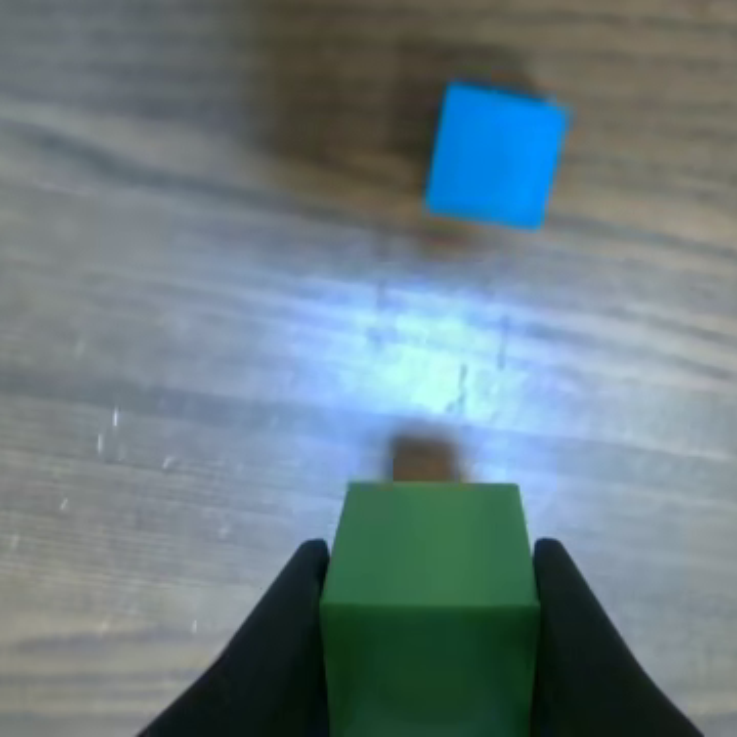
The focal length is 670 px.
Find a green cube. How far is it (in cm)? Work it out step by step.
Position in the image: (428, 596)
Edge pixels: (320, 610), (537, 610)
Apparent span = 537 - 320 = 217 px
Physical span: about 2.6 cm
Depth = focal length * physical span / apparent span = 670 * 2.6 / 217 = 8.0 cm
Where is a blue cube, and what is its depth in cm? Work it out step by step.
Position in the image: (500, 125)
Edge pixels: (483, 219), (510, 95)
Apparent span = sqrt((510 - 483)^2 + (219 - 95)^2) = 127 px
Physical span: about 2.6 cm
Depth = focal length * physical span / apparent span = 670 * 2.6 / 127 = 13.7 cm
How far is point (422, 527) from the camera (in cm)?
9.2
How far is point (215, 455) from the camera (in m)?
0.20
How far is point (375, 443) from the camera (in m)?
0.20
